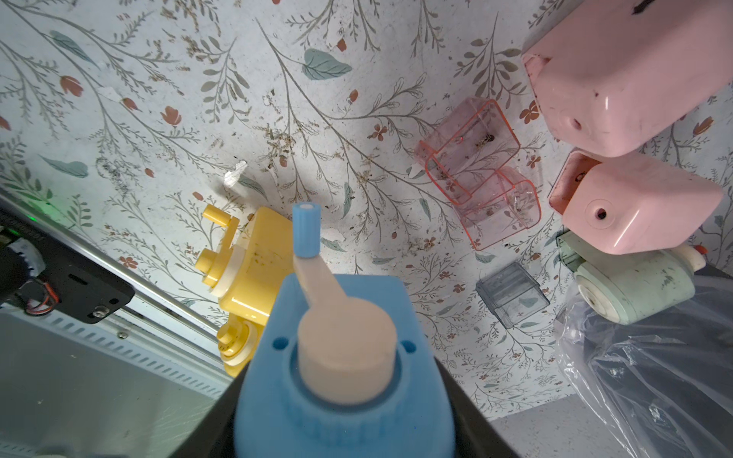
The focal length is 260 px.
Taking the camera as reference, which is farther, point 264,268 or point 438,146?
point 438,146

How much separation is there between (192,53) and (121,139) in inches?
3.24

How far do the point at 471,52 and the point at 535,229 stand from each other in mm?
196

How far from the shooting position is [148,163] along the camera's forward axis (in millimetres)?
196

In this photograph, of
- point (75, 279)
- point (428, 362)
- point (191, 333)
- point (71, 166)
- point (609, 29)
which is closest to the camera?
point (428, 362)

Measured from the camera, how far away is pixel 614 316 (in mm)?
239

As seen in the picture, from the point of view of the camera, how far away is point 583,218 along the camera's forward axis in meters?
0.210

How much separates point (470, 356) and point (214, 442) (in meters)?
0.468

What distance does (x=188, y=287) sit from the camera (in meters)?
0.272

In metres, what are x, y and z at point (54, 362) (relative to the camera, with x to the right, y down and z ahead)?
(-0.359, 0.155, 0.310)

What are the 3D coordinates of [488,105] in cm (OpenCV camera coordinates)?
(10.9, -8.9, 20.0)

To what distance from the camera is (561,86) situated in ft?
0.472

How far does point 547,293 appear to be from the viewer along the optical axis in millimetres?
354

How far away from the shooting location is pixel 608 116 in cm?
13.3

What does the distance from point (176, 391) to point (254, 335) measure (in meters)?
0.271

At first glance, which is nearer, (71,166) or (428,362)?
(428,362)

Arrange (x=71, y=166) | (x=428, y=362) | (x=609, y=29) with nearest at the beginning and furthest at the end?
(x=428, y=362)
(x=609, y=29)
(x=71, y=166)

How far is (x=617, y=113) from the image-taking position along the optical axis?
13.1 centimetres

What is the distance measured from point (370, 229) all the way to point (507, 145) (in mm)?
139

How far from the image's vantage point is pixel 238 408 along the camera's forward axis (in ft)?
0.214

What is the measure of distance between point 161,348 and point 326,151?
0.313 metres

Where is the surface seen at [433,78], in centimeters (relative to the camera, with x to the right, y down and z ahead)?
(6.1, -10.0, 18.5)

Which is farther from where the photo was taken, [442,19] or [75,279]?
[75,279]
